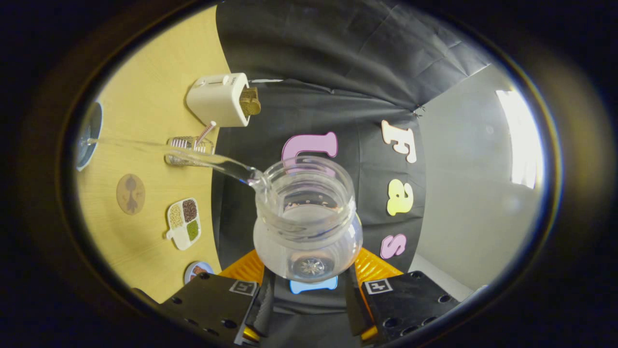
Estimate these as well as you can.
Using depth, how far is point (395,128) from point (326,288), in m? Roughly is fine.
1.26 m
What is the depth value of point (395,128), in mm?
963 mm
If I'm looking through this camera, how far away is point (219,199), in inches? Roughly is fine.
26 in
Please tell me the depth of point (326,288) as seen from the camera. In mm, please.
688 mm
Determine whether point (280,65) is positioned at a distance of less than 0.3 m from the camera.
No
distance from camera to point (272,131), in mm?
783 mm
